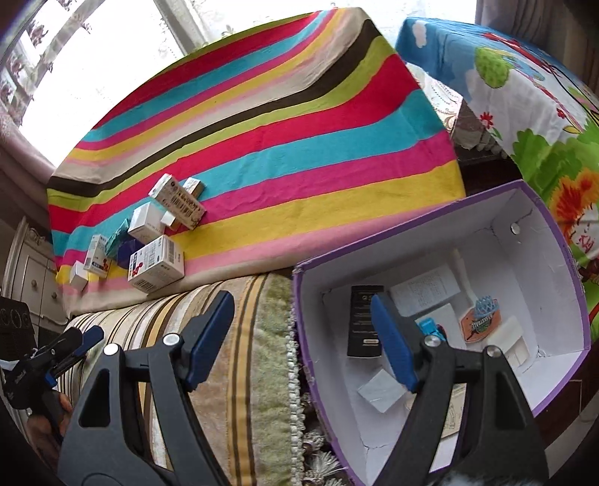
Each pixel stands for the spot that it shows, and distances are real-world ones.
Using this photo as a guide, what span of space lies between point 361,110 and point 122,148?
64.0cm

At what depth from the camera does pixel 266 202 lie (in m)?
0.262

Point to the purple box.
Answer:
(562, 269)

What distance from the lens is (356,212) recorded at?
8.93 inches

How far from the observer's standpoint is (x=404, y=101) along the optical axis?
0.249 meters

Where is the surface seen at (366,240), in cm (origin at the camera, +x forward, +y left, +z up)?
(20.0, -5.6, -0.6)

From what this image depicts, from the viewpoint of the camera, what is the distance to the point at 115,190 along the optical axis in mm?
418

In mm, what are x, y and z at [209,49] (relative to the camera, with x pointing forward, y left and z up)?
(443, 258, 507)

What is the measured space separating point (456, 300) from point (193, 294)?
11.67 inches

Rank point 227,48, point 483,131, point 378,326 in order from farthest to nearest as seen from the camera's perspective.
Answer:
point 483,131
point 227,48
point 378,326

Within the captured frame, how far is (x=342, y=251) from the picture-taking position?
204mm

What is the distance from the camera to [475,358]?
58 mm

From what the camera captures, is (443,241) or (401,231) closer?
(401,231)

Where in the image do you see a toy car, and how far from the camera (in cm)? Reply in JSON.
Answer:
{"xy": [431, 325], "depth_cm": 19.5}

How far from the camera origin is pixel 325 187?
25.2 centimetres

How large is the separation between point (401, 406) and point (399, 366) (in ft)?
0.628

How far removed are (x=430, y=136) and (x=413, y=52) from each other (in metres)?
0.351

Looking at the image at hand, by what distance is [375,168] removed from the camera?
0.248m

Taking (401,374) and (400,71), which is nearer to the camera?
(401,374)
